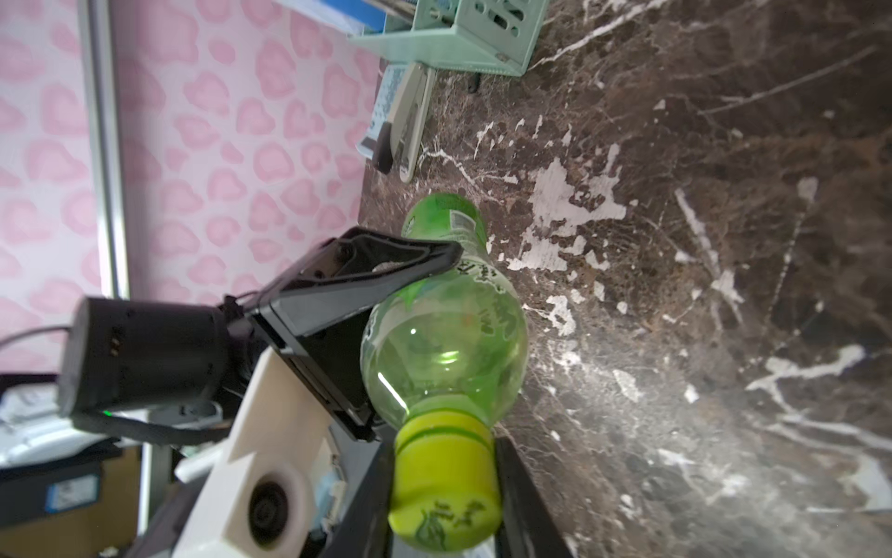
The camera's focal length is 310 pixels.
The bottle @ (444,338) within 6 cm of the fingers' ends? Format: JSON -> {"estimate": true}
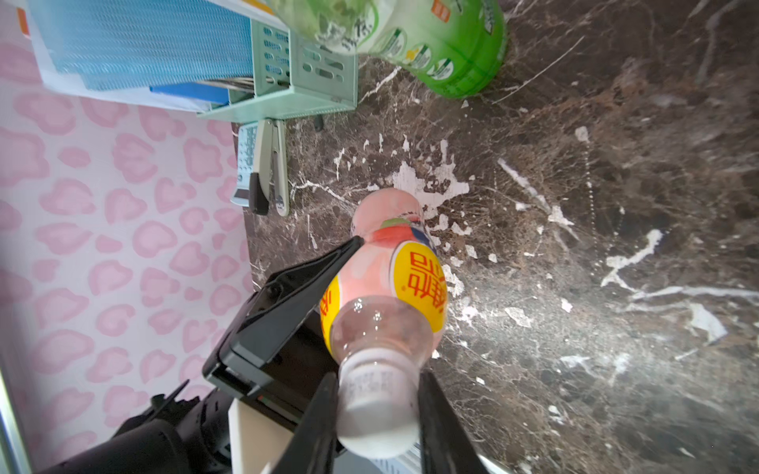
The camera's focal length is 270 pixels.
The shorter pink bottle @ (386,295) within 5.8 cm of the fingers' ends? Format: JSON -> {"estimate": true}
